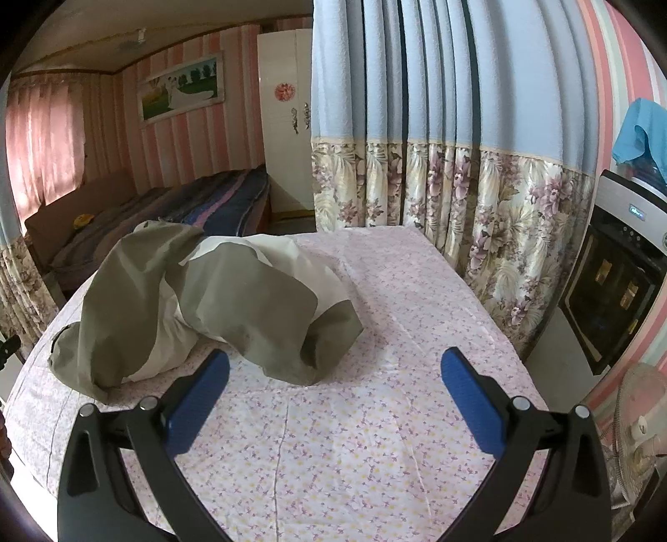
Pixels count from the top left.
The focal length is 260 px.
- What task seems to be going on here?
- Folding or handling a piece of fabric
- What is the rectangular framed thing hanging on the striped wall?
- A framed picture
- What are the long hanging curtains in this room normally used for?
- They are used to close off a space or window for privacy or to block light.
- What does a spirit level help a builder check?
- It helps check whether a surface is perfectly horizontal or vertical.
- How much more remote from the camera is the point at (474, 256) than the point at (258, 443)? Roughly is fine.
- 44 cm
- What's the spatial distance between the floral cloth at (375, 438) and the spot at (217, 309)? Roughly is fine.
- 21 cm
